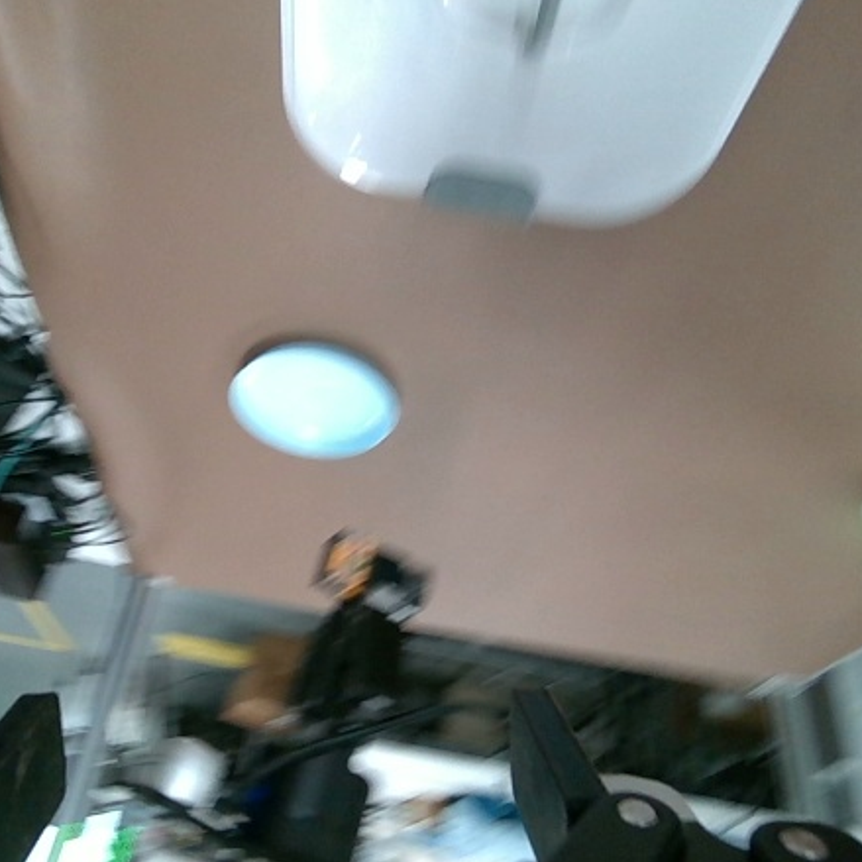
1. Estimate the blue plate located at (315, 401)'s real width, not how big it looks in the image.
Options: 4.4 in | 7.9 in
7.9 in
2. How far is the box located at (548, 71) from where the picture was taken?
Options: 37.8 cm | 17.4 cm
37.8 cm
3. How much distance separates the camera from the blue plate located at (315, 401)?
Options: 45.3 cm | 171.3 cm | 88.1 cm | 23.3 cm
88.1 cm
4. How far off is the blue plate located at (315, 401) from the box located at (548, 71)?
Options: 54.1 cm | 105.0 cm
54.1 cm
